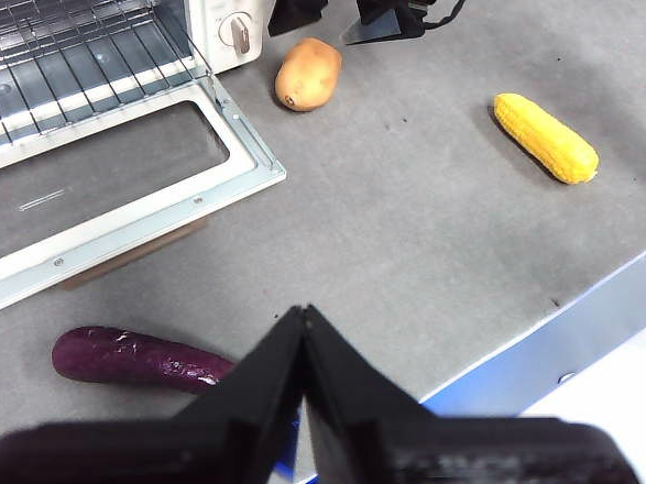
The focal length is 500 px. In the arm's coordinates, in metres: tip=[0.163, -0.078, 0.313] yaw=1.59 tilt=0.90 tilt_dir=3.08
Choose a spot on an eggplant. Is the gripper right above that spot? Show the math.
Eggplant: at (141, 358)
Going straight down, the gripper lands at: (267, 463)
Offset right in the image ~ -0.101 m
Offset up in the image ~ 0.070 m
Image right, in the arm's axes = (cos(yaw), sin(yaw)) = (cos(1.59), sin(1.59)) = (-0.019, 1.000)
Image up, in the arm's axes = (-sin(yaw), cos(yaw)) = (-1.000, -0.019)
Move = offset right * image right + offset up * image up = -0.101 * (-0.019, 1.000) + 0.070 * (-1.000, -0.019) = (-0.068, -0.102) m
Goal = tip + move = (0.163, -0.078) + (-0.068, -0.102) = (0.095, -0.180) m
Length of the move = sqrt((-0.068)**2 + (-0.102)**2) = 0.123 m
Lined up (within 0.02 m)? 0.123 >= 0.02, so no
